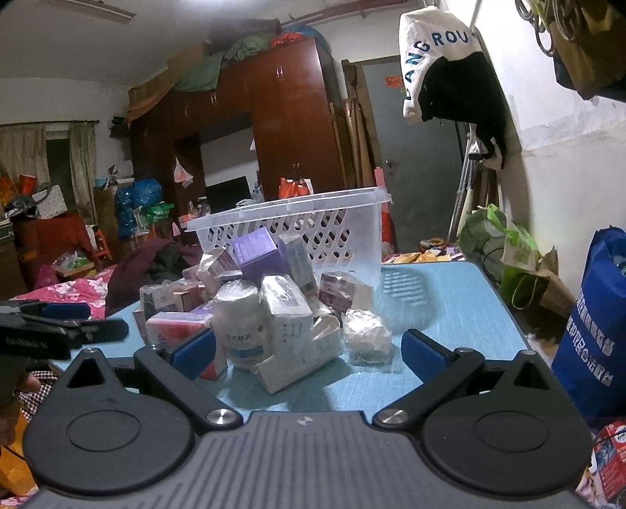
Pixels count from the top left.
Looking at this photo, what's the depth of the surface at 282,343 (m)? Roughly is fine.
0.20m.
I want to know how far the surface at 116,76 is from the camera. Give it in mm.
Somewhere near 2808mm.
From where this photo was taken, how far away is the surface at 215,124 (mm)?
It's roughly 2696mm from the lens.
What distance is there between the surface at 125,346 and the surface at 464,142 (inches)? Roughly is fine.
Around 111in, point to point.
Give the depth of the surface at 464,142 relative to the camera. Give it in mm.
2245mm from the camera.
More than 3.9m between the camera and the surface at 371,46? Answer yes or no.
No
